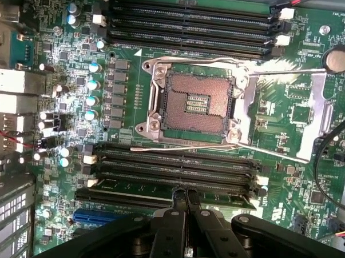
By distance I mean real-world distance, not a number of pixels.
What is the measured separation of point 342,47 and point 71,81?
232 mm

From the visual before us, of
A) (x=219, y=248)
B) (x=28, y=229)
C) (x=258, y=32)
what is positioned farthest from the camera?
(x=28, y=229)

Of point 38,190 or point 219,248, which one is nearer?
point 219,248

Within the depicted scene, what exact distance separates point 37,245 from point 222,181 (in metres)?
0.19

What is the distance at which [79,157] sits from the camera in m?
0.21

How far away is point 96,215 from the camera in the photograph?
0.20 m

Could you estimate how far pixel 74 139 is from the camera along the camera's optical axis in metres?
0.20

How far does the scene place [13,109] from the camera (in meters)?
0.17

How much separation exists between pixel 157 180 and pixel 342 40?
19.8 centimetres

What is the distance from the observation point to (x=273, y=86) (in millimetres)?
195

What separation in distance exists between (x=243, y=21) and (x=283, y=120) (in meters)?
0.09

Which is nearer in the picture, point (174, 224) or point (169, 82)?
point (174, 224)

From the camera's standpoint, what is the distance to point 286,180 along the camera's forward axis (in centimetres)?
20.3

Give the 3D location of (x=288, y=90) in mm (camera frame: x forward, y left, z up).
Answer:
(196, -101, 33)

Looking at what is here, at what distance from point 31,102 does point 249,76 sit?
0.617ft

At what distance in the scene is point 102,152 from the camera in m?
0.20

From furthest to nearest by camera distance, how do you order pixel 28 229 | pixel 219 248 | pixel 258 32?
pixel 28 229 > pixel 258 32 > pixel 219 248

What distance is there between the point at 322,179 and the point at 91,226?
219mm

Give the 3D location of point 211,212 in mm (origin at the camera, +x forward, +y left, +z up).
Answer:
(111, -19, -42)

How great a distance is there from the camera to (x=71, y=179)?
209 mm

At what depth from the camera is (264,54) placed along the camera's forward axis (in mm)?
186

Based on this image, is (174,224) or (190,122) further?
(190,122)

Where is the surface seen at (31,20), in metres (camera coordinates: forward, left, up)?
(0.187, 0.119, 0.092)
